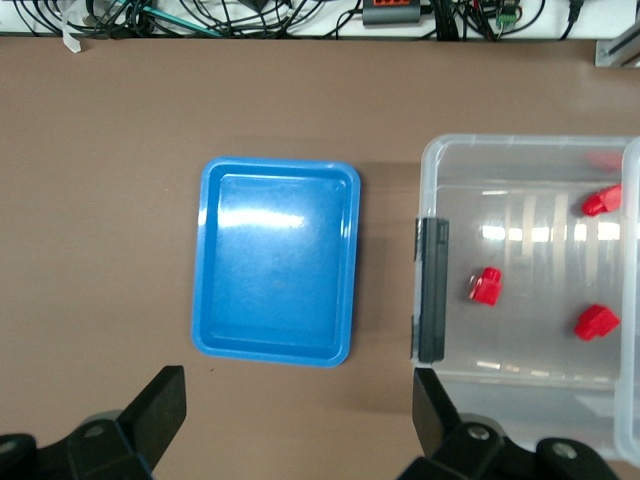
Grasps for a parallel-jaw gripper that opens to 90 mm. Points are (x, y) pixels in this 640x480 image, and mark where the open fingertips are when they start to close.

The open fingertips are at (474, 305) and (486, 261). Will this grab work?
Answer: Yes

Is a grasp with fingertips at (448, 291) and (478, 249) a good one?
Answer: No

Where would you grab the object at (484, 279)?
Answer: [[464, 299], [501, 270]]

